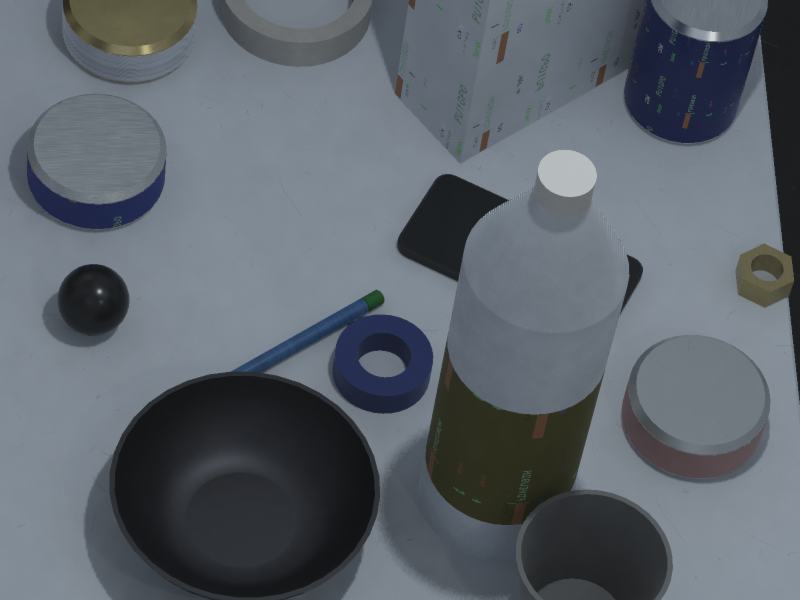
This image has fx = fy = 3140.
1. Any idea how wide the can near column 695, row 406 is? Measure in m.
The true width of the can near column 695, row 406 is 0.08 m.
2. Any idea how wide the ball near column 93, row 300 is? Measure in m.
The true width of the ball near column 93, row 300 is 0.04 m.
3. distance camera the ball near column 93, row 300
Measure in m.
Along the camera's viewing axis, the ball near column 93, row 300 is 1.84 m out.
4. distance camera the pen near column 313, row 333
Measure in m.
From the lens, the pen near column 313, row 333 is about 1.88 m away.
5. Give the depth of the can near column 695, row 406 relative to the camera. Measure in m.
Measured from the camera, the can near column 695, row 406 is 1.85 m away.
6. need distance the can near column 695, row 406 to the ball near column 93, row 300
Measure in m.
The can near column 695, row 406 and the ball near column 93, row 300 are 0.36 m apart.
